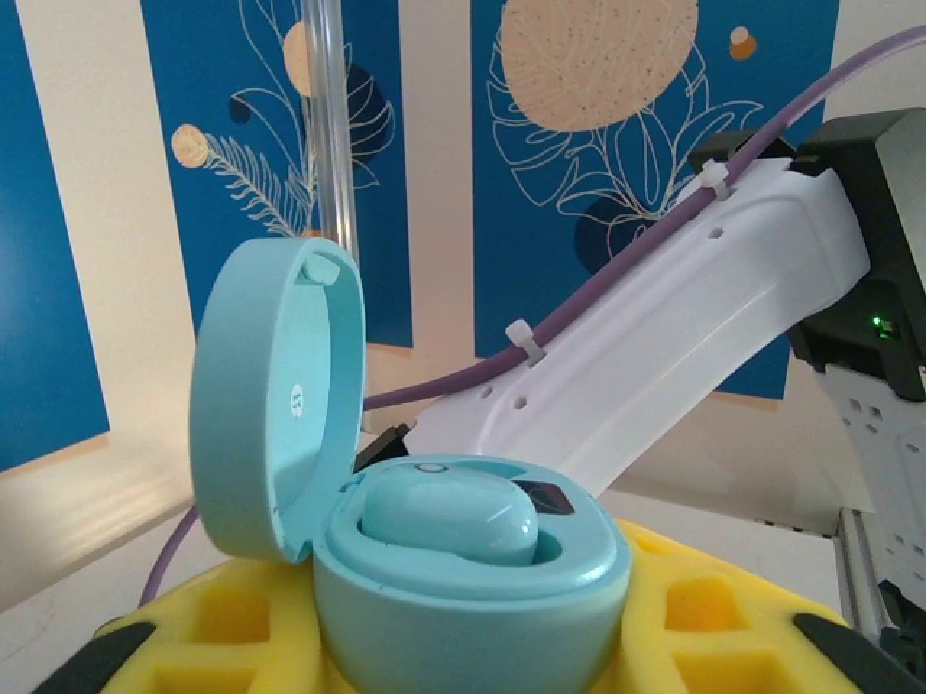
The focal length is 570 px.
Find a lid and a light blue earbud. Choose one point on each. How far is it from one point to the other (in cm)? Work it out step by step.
Lid: pixel (265, 369), depth ≈ 5.2 cm
Light blue earbud: pixel (470, 513), depth ≈ 6.5 cm
Gap in the image plane ≈ 2.6 cm
Depth gap = 6.5 − 5.2 = 1.3 cm
Total distance = √(gap in the image plane² + depth gap²) = √(2.6² + 1.3²) = 2.9 cm
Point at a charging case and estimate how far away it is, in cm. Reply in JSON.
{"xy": [415, 620], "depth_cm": 5.4}
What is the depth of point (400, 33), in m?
0.796
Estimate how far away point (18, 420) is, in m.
0.553
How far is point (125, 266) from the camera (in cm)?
63.1
